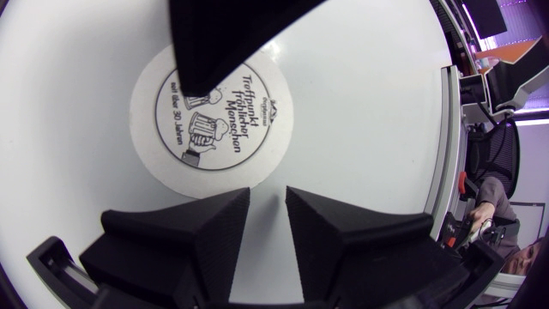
Of point <337, 170> and the round white coaster at <214, 129>, is the latter farther from the camera? True or false?
=> False
Distance of point <425, 63> from the lens?
=> 21.5 centimeters
i need the depth for point <380, 19>
=> 17.6 centimeters
How distant is the round white coaster at <214, 129> from point <425, 63>?
=> 32.5 centimeters
How far is point <137, 95> from where the picture was taken?
=> 9.6 centimeters
Distance of point <337, 170> relative to point <220, 142>?
=> 8.9 centimeters
